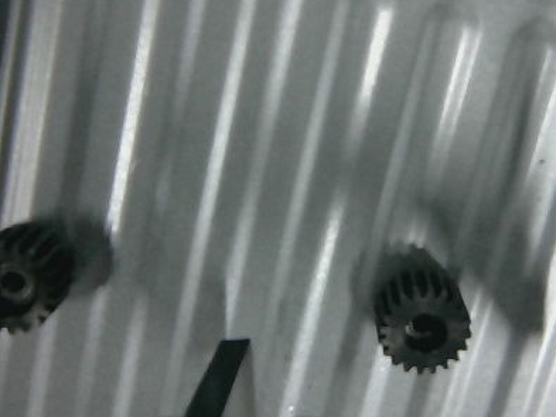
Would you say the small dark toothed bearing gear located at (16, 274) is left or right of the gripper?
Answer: left
